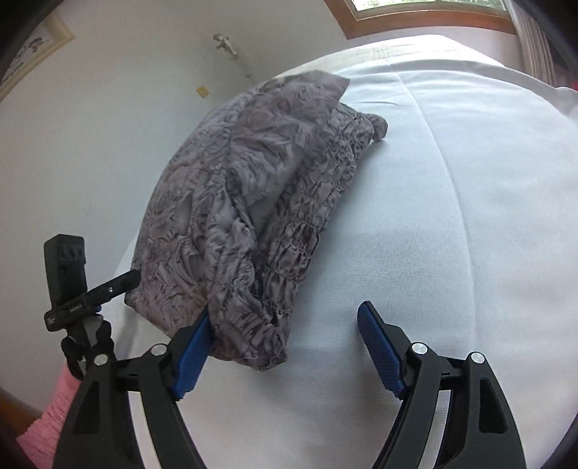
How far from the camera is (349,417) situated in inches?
2.76

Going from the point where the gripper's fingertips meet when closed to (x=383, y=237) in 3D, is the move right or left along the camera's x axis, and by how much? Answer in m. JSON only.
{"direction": "right", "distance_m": 0.050}

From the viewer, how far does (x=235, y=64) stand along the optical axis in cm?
122.6

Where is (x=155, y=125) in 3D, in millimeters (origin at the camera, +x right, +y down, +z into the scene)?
(-784, -716, 991)

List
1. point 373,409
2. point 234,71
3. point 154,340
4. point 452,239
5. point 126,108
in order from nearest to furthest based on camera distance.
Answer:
point 373,409 → point 452,239 → point 154,340 → point 126,108 → point 234,71

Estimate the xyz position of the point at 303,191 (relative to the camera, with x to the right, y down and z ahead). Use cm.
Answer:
(0.8, -2.8, 11.1)

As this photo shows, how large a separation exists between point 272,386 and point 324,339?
3.5 cm

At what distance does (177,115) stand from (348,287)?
1.505m

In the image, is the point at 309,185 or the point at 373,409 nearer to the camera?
the point at 373,409

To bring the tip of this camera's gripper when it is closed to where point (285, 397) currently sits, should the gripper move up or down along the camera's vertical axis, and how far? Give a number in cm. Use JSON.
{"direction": "down", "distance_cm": 3.6}

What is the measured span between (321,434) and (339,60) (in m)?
0.690

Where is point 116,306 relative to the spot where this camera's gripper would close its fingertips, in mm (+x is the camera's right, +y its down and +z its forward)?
(-268, 57, 131)

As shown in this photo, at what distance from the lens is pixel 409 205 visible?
0.114 m

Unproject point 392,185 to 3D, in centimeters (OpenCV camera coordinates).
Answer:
(6.7, -3.9, 12.7)

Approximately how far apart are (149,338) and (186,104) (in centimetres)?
151.0

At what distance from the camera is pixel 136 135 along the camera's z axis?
892 mm

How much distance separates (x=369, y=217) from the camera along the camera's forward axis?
0.124 metres

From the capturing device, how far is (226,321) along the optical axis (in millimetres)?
81

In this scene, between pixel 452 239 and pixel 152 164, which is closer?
pixel 452 239

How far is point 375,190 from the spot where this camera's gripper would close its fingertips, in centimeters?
9.1

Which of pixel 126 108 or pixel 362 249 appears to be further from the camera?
pixel 126 108

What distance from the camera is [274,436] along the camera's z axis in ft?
0.247

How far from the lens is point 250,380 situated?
10.2cm

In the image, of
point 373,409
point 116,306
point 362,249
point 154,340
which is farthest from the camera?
point 116,306

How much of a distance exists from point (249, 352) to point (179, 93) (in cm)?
159.5

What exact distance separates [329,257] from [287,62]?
1.608m

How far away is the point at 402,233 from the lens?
10.7 cm
